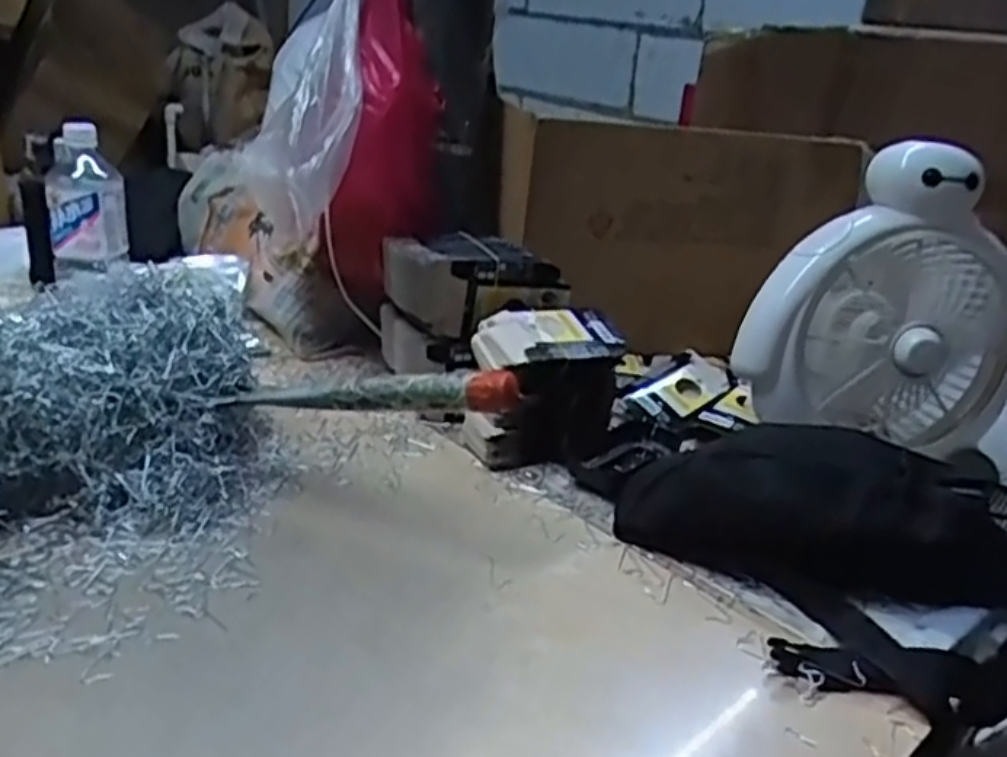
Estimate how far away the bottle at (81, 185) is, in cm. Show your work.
Opposite edges: (79, 121), (90, 266)
Physical size ≈ 15.2 cm
Size in pixels = √((90 − 79)² + (266 − 121)²) = 145 px
Focal length ≈ 860 px
Distance = focal length × physical size ÷ size in pixels = 860 × 15.2 ÷ 145 = 90.2 cm
